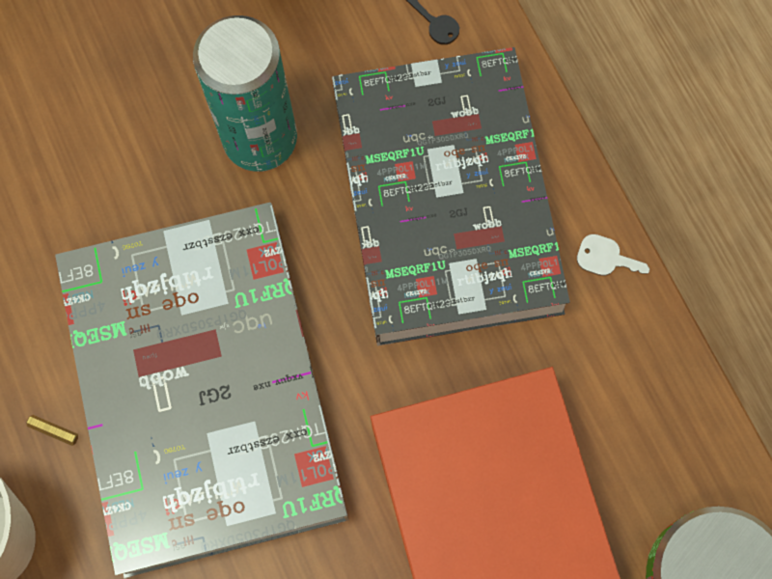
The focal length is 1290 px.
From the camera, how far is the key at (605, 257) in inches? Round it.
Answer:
35
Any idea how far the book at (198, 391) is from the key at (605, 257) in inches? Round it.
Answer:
11
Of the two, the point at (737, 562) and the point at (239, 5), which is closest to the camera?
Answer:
point at (737, 562)
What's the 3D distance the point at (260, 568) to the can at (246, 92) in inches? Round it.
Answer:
12
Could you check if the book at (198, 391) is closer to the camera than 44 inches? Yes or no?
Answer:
Yes
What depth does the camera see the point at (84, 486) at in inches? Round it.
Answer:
33
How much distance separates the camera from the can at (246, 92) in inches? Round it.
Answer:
31
